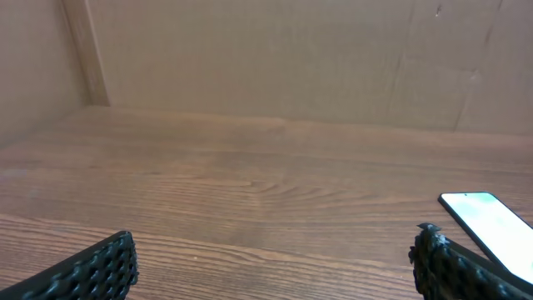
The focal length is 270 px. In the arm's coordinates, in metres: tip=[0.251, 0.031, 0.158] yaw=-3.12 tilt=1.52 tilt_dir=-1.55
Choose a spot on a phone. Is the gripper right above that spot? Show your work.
Phone: pixel (500, 232)
Spot straight below the gripper: below the image
Offset right in the image ≈ 0.280 m
Offset up in the image ≈ 0.160 m
Image right, in the arm's axes = (cos(yaw), sin(yaw)) = (cos(-3.12), sin(-3.12)) = (-1.000, -0.022)
Image up, in the arm's axes = (-sin(yaw), cos(yaw)) = (0.022, -1.000)
Move = offset right × image right + offset up × image up = 0.280 × (-1.000, -0.022) + 0.160 × (0.022, -1.000) = (-0.276, -0.166) m
Goal = tip + move = (0.251, 0.031) + (-0.276, -0.166) = (-0.025, -0.135) m
Length of the move = √((-0.276)² + (-0.166)²) = 0.322 m
Lined up (within 0.02 m)? 0.322 ≥ 0.02, so no
